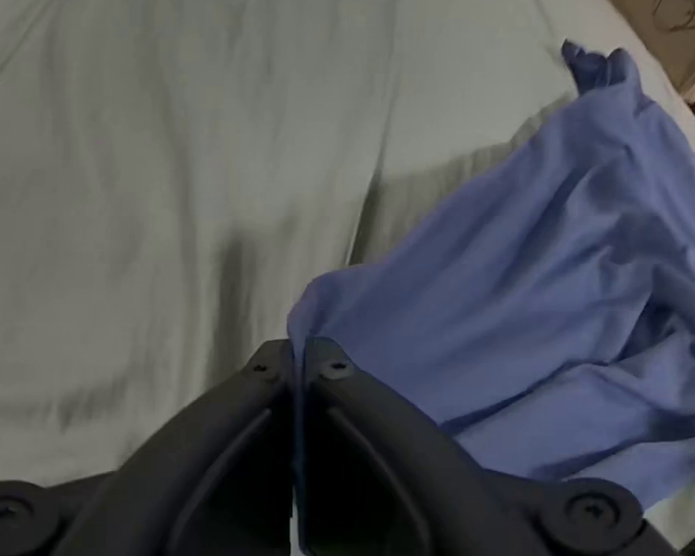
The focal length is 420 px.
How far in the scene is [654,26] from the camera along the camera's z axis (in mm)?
608

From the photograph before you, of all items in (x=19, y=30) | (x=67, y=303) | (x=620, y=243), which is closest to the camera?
(x=67, y=303)

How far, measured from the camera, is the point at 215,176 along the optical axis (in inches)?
8.27

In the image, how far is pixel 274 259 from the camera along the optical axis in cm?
20.8

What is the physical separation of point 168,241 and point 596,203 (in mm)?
284

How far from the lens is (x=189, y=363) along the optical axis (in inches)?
7.02

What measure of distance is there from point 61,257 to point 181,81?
0.13m

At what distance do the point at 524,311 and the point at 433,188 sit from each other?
94mm

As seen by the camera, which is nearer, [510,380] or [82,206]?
[82,206]

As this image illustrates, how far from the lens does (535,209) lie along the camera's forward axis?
0.826 feet

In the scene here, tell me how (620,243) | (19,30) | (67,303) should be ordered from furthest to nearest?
(620,243)
(19,30)
(67,303)

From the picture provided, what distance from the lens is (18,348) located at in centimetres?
14.9

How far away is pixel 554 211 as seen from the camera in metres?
0.26

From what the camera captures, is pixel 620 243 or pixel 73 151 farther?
pixel 620 243

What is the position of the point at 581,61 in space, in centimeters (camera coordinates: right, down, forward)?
(27.8, -22.8, 39.4)

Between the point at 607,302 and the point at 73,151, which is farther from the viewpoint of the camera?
the point at 607,302

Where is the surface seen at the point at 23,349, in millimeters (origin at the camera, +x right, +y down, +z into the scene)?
(-139, 41, 150)

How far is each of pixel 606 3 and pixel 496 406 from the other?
2.851 feet

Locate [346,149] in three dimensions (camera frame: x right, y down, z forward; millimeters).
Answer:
(0, -77, 246)

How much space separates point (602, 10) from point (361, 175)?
2.386 ft

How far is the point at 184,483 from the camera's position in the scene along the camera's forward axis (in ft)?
0.20

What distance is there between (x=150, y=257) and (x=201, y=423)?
132 mm

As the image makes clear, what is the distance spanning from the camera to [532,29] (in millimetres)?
415
